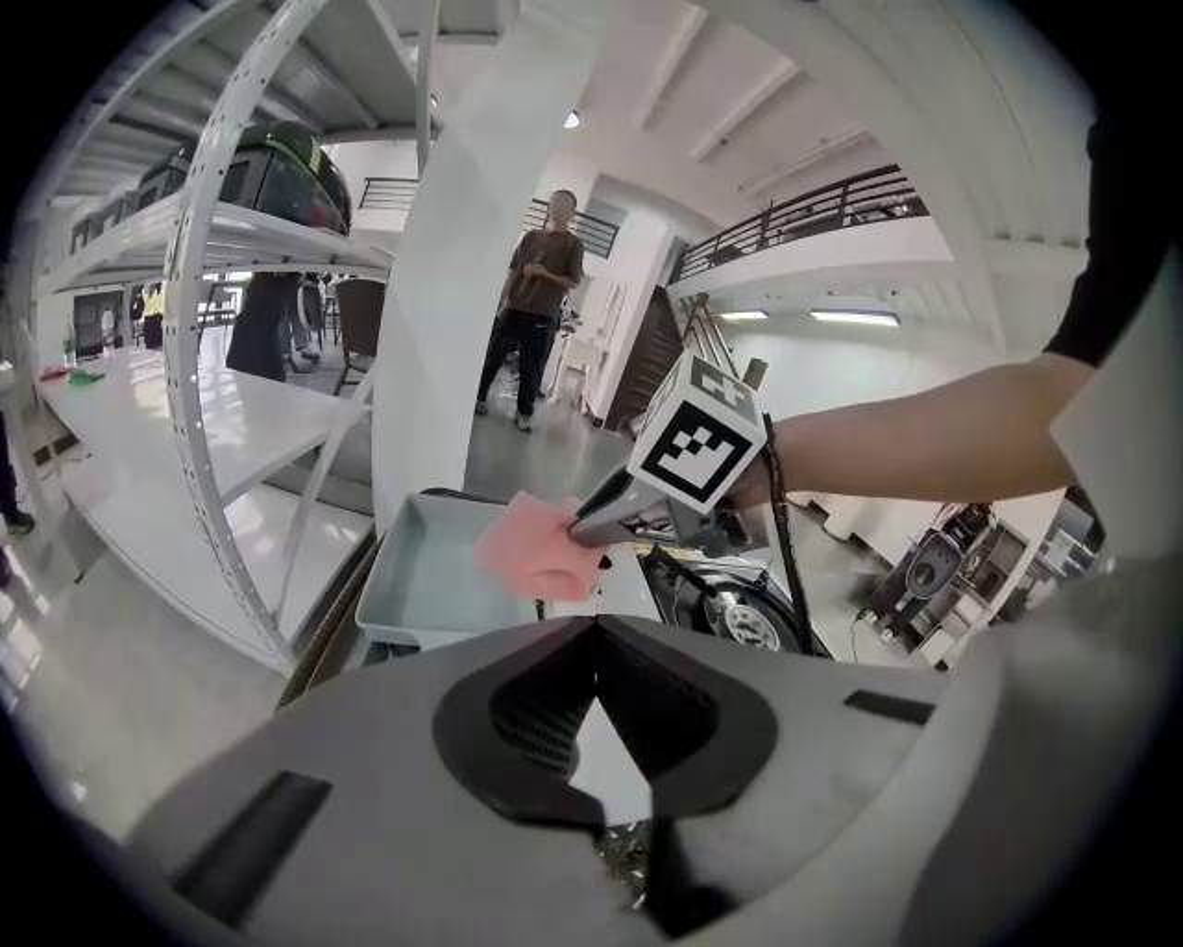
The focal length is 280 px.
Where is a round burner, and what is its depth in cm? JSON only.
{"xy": [742, 618], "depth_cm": 26.2}
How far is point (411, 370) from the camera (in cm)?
55.8
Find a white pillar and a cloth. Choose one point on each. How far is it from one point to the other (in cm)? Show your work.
White pillar: at (498, 276), depth ≈ 62.6 cm
Cloth: at (536, 550), depth ≈ 25.3 cm
Difference in the image plane ≈ 63.3 cm
Depth difference = 62.6 − 25.3 = 37.3 cm
Total distance = √(difference in the image plane² + depth difference²) = √(63.3² + 37.3²) = 73.5 cm
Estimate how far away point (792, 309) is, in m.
3.133
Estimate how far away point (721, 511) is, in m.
0.202
